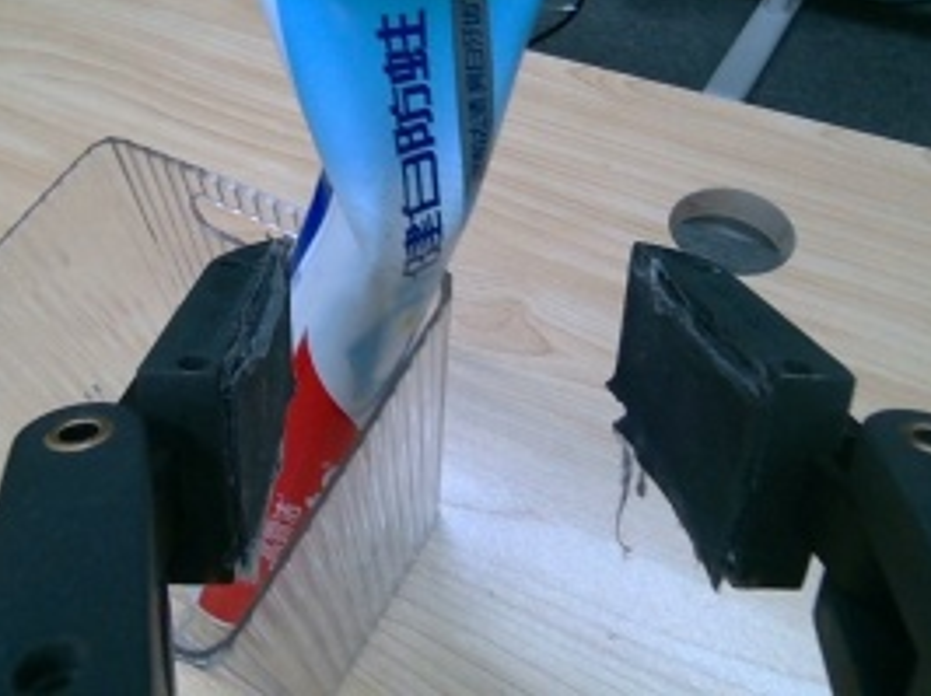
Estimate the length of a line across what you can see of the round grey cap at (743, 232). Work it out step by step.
Real size ≈ 4.9 cm
Opposite edges: (679, 203), (790, 254)
Apparent size = √((790 - 679)² + (254 - 203)²) = 122 px
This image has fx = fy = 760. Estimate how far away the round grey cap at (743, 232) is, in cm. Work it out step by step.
Depth = focal length × real size / apparent size = 760 × 4.9 / 122 = 30.5 cm
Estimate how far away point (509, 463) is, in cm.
25.9
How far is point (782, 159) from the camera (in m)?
0.340
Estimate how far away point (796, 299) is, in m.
0.292
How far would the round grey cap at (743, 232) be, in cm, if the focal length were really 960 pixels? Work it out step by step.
Depth = focal length × real size / apparent size = 960 × 4.9 / 122 = 38.6 cm
